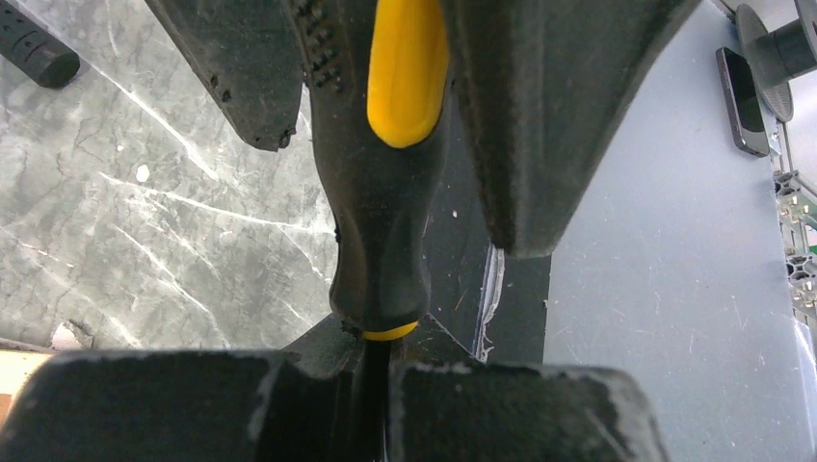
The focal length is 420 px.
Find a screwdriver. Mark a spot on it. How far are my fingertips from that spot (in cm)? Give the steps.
Where the fingertips would meet: pixel (390, 282), depth ~ 14.9 cm
Screwdriver: pixel (373, 42), depth ~ 5.1 cm
Ahead = object depth - fingertip depth = 5.1 - 14.9 = -9.8 cm
Right of the fingertips ~ 0.2 cm
Down from the fingertips ~ -4.1 cm
Total distance = sqrt(ahead**2 + right**2 + down**2) = sqrt((-9.8)**2 + 0.2**2 + (-4.1)**2) = 10.6 cm
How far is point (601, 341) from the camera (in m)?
0.314
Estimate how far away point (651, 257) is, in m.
0.374
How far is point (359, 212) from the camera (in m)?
0.067
